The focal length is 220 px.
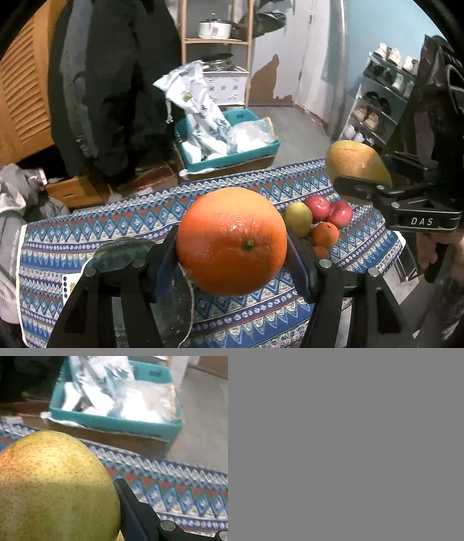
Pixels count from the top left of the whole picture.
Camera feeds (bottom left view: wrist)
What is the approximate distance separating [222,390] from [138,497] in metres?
1.360

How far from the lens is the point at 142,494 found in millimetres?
400

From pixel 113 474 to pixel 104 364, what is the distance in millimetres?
323

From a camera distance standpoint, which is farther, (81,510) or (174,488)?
(174,488)

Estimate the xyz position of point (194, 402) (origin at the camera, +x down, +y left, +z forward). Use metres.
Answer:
(-0.260, -0.504, 1.257)

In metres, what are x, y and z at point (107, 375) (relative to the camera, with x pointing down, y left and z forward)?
(-0.192, 0.011, 0.558)

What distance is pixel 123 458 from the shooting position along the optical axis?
0.416m

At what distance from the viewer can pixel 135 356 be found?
722 mm

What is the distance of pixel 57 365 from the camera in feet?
2.024

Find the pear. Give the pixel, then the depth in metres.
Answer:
(46, 510), 0.073 metres

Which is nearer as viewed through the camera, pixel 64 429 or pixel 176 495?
pixel 176 495

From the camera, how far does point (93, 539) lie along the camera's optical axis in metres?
0.082

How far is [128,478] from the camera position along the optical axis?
406 millimetres

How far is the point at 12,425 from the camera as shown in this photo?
1.369ft

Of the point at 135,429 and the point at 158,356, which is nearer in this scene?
the point at 135,429

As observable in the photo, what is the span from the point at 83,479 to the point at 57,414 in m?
0.468

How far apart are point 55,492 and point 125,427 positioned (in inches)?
18.81

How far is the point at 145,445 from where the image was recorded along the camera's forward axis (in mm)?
594
